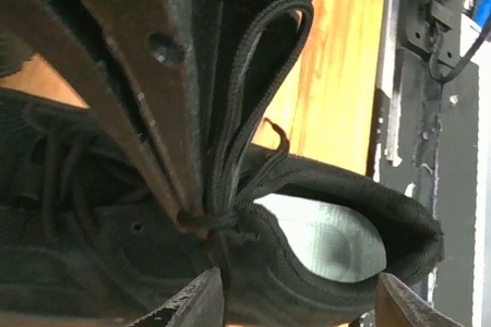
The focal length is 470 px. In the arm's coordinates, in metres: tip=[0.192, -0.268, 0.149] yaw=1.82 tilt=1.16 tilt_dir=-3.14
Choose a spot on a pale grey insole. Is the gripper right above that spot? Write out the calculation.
Pale grey insole: pixel (323, 239)
Where the gripper would land: (176, 300)
Offset right in the picture ≈ 0.064 m
Offset up in the picture ≈ 0.034 m
Picture right, in the arm's axes = (cos(yaw), sin(yaw)) = (cos(1.82), sin(1.82)) = (-0.247, 0.969)
Picture up, in the arm's axes = (-sin(yaw), cos(yaw)) = (-0.969, -0.247)
Move = offset right · picture right + offset up · picture up = 0.064 · (-0.247, 0.969) + 0.034 · (-0.969, -0.247) = (-0.049, 0.054) m
Target = tip + move = (0.192, -0.268) + (-0.049, 0.054) = (0.143, -0.214) m
Length of the move = √((-0.049)² + 0.054²) = 0.073 m
Lined up (within 0.02 m)? 0.073 ≥ 0.02, so no
